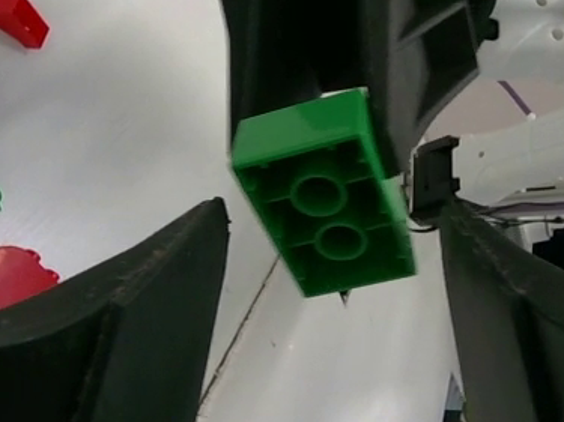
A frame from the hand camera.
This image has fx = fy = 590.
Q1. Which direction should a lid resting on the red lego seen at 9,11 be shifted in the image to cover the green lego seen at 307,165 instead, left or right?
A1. right

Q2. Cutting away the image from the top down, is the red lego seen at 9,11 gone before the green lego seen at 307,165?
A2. yes

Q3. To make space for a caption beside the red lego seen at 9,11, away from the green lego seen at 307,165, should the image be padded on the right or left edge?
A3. left

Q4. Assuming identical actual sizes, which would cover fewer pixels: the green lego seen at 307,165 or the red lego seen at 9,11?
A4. the red lego

